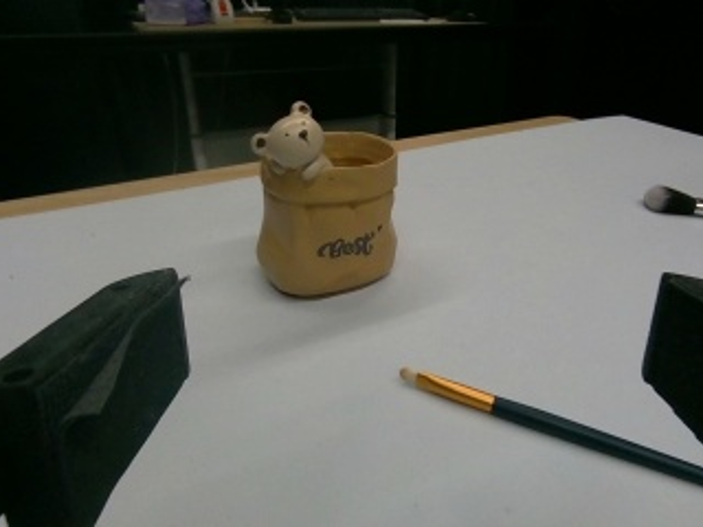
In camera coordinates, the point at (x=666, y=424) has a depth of 0.194 metres.
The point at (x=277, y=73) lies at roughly 1.751 metres from the camera.
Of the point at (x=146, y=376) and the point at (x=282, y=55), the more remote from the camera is the point at (x=282, y=55).
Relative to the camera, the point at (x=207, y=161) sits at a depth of 1.736 metres.
